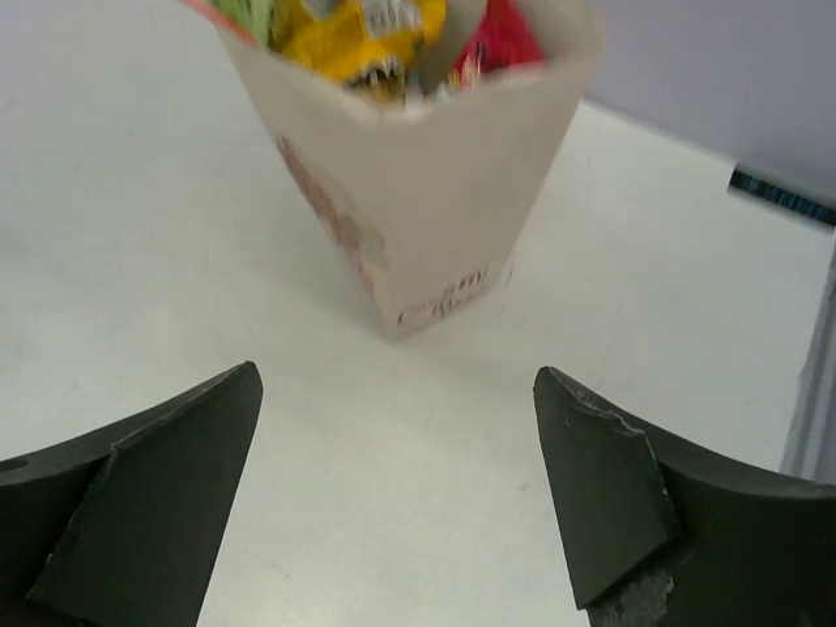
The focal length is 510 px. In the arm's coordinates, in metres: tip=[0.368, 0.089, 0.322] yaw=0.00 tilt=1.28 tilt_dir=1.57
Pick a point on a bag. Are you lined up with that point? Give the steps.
Bag: at (422, 190)
Going straight down, the gripper lands at: (402, 478)
Offset right in the image ~ 0.009 m
Offset up in the image ~ 0.125 m
Image right, in the arm's axes = (cos(yaw), sin(yaw)) = (cos(0.00), sin(0.00)) = (1.000, 0.000)
Image up, in the arm's axes = (-sin(yaw), cos(yaw)) = (0.000, 1.000)
Move = offset right * image right + offset up * image up = 0.009 * (1.000, 0.000) + 0.125 * (0.000, 1.000) = (0.009, 0.125) m
New position = tip + move = (0.368, 0.089) + (0.009, 0.125) = (0.377, 0.214) m
Distance to move = sqrt(0.009**2 + 0.125**2) = 0.125 m
Lined up (within 0.02 m)? 0.125 >= 0.02, so no
